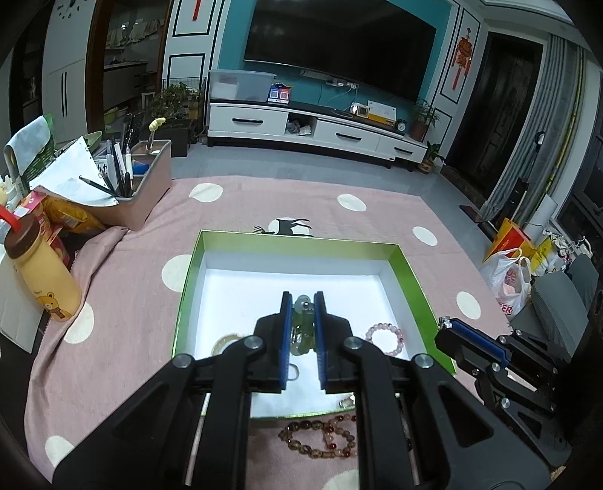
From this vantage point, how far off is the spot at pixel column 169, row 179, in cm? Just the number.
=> 42.2
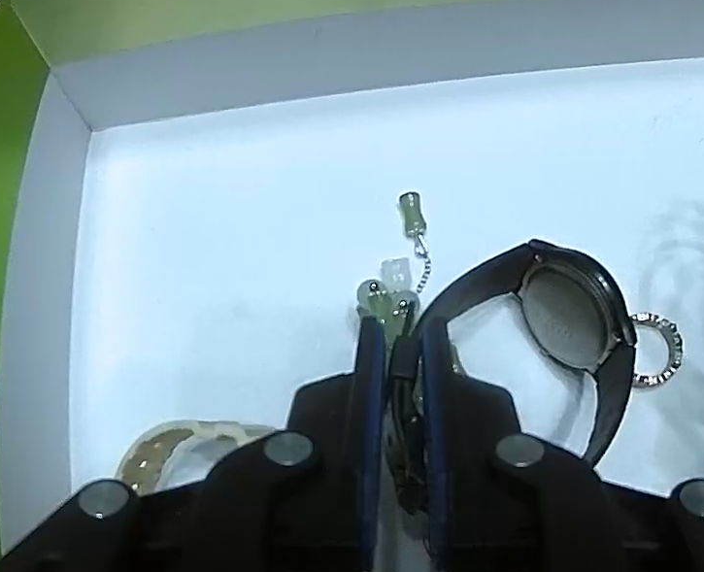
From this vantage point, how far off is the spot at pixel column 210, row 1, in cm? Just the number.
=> 14.9
